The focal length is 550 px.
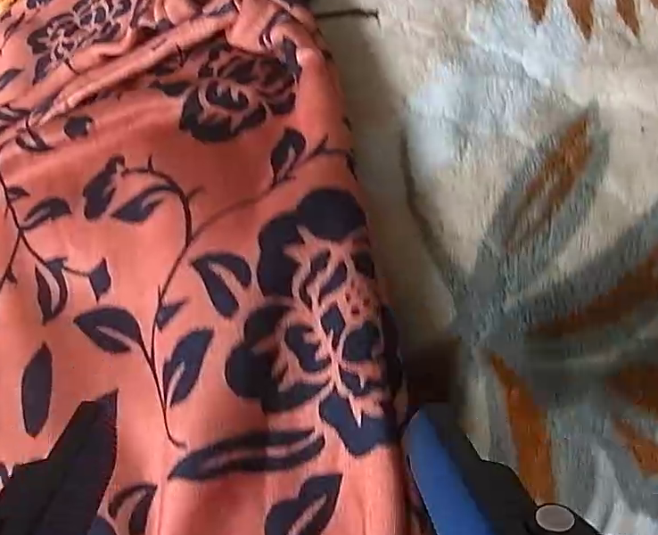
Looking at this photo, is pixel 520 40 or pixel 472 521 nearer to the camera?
pixel 472 521

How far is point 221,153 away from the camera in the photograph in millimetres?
184

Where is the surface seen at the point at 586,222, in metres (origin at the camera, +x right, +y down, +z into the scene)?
(0.074, -0.013, 0.145)

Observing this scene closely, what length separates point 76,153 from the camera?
0.207 m

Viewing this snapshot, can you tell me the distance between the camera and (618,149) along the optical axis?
147 millimetres

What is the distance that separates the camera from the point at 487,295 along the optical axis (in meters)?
0.150

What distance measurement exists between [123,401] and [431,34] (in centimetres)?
17.2

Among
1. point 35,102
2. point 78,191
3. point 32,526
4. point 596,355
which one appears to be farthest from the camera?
point 35,102

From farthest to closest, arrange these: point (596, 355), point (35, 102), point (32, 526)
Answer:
1. point (35, 102)
2. point (596, 355)
3. point (32, 526)

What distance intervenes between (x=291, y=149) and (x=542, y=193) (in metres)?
0.080

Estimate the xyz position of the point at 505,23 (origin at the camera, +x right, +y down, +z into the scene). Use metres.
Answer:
(0.066, -0.087, 0.178)

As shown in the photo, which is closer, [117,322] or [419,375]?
[419,375]

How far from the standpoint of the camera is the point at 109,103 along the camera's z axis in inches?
8.30

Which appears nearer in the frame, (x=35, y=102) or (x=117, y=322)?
(x=117, y=322)

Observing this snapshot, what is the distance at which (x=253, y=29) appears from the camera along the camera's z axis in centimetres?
20.5

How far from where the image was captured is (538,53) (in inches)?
6.65

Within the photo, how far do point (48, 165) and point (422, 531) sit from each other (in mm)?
201

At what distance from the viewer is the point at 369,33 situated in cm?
20.1

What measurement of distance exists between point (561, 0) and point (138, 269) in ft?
0.601

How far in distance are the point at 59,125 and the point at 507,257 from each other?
19.1 cm

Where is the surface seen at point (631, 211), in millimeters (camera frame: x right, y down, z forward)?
(88, -15, 140)

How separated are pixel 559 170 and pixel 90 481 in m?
0.146

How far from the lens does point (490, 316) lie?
148mm
